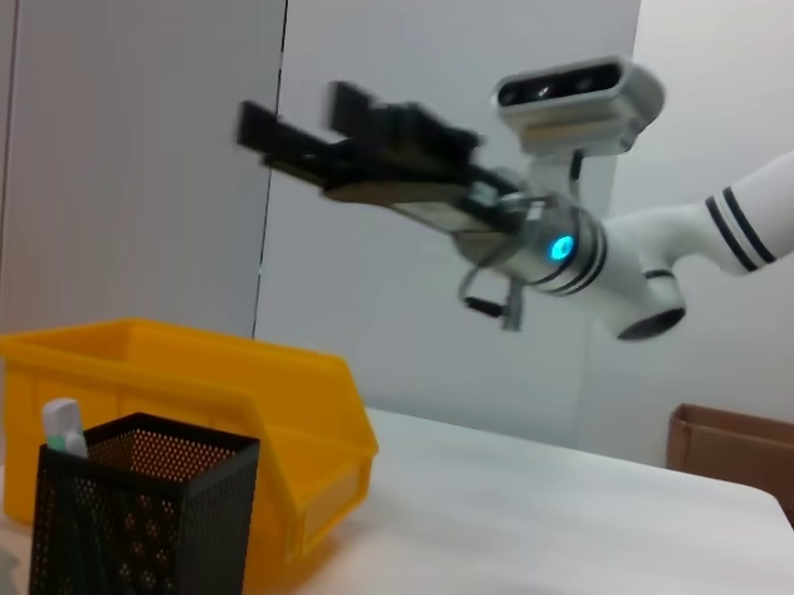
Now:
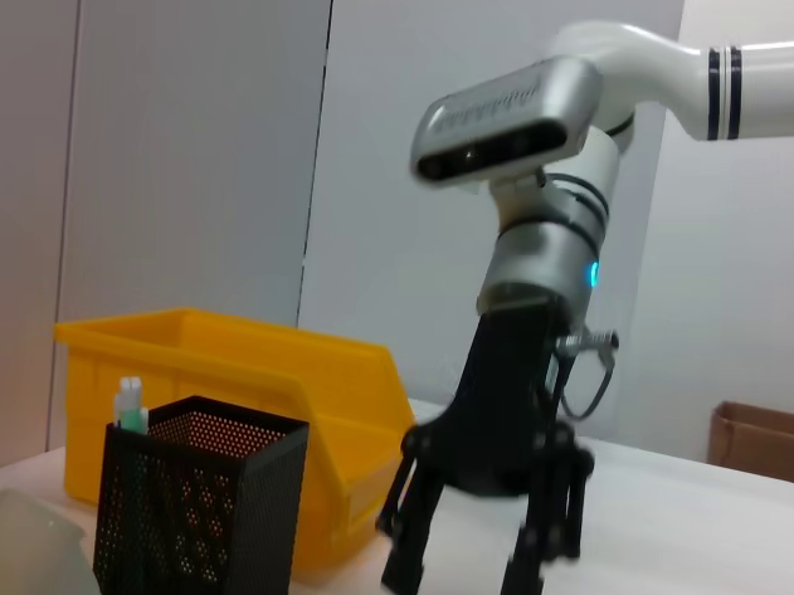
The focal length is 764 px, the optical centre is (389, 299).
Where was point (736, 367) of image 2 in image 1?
[692, 371]
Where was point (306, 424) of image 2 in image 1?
[257, 441]
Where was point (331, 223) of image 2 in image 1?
[288, 229]
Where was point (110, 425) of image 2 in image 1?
[44, 447]
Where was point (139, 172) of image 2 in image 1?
[84, 178]
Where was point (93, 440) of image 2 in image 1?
[31, 461]
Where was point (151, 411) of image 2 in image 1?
[89, 432]
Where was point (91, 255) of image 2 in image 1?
[32, 265]
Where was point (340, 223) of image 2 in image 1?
[297, 229]
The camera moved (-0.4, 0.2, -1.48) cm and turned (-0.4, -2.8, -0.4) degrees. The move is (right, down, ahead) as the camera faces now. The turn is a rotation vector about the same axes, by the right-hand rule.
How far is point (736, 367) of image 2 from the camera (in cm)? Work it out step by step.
In image 1: (692, 371)
Lens distortion: small
With the camera's turn undone = (692, 371) rotated by (0.4, 2.8, 0.4) degrees = (735, 369)
Parallax in y = 369 − 367 = 2 px, too small to triangulate
Depth ≈ 254.3 cm
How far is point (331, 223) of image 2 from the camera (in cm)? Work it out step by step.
In image 1: (288, 229)
Lens distortion: small
With the camera's turn undone = (288, 229) rotated by (0.4, 2.8, 0.4) degrees = (326, 223)
Parallax in x = 326 − 331 = -5 px, too small to triangulate
Depth ≈ 94.7 cm
